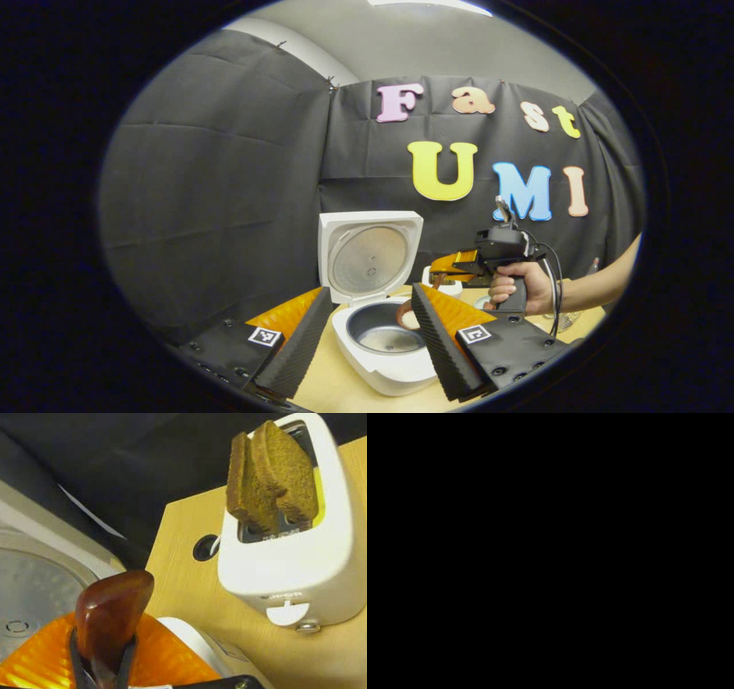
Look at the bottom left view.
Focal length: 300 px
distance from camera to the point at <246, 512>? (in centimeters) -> 24.9 cm
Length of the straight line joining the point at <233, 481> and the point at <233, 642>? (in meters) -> 0.249 m
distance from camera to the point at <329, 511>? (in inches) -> 8.5 in
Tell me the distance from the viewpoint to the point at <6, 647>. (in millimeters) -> 244 mm
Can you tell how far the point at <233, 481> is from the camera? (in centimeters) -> 26.9 cm
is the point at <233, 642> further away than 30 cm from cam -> yes
